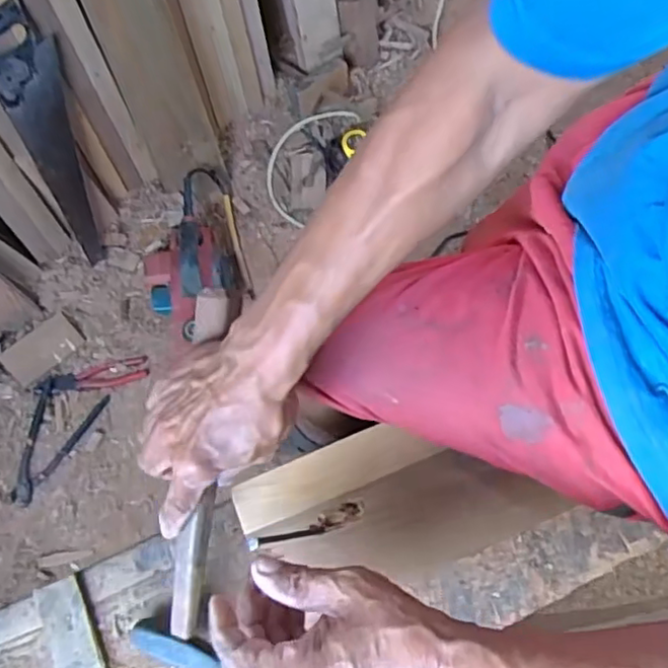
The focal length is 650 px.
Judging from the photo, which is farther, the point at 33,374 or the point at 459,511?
the point at 33,374

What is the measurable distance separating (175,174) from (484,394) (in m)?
0.941

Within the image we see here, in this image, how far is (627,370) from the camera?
419 mm

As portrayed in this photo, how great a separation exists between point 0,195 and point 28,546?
58.3 centimetres

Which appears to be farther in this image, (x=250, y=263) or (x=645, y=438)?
(x=250, y=263)

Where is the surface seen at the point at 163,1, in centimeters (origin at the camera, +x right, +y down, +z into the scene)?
(-27.5, -53.6, 103.7)

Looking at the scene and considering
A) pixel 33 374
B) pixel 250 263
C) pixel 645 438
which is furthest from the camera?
pixel 250 263

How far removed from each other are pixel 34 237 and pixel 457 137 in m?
1.031

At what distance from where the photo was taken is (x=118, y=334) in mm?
1189

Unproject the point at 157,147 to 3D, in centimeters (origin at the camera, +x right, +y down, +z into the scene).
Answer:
(-32.5, -34.3, 119.1)

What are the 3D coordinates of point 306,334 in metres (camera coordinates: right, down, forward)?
(-0.017, 0.000, 0.409)

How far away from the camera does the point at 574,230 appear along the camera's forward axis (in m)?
0.477

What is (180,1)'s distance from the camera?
3.605ft

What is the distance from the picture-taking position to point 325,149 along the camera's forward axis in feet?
4.207

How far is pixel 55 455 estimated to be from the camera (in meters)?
1.103

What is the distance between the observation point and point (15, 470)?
1083 mm

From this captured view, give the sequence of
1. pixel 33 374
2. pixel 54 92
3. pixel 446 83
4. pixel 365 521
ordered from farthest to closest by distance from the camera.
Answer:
pixel 33 374
pixel 54 92
pixel 365 521
pixel 446 83

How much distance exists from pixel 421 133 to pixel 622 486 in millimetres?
269

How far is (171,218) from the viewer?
4.170 ft

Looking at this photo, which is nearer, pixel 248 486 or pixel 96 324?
pixel 248 486

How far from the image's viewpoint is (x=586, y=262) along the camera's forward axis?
17.67 inches

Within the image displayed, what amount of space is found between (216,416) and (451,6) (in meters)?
1.371

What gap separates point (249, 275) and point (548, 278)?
0.848 metres
